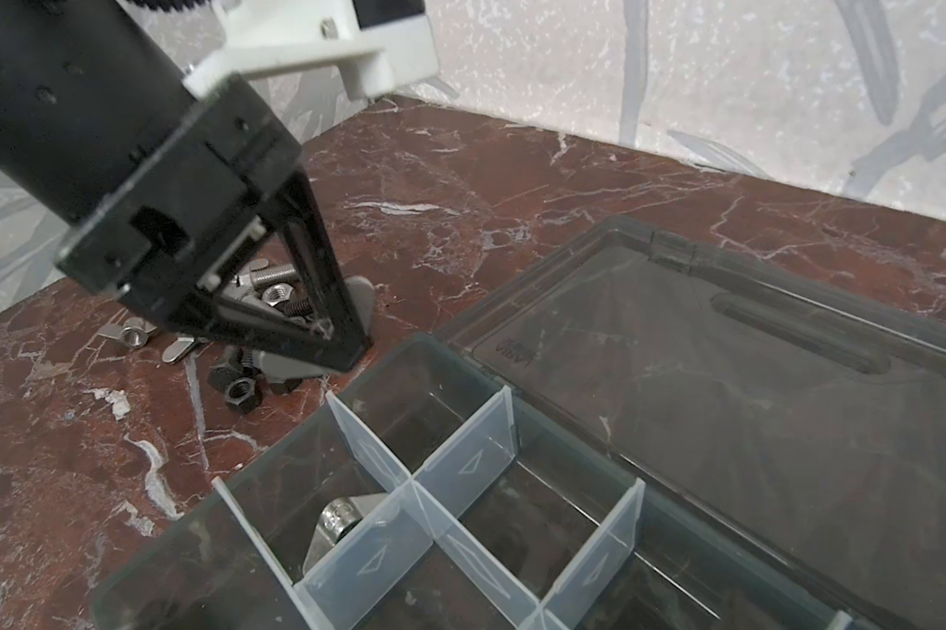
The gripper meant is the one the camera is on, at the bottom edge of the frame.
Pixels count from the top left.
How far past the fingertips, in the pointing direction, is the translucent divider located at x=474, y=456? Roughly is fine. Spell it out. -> Fifteen centimetres
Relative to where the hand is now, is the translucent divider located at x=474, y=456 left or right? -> Right
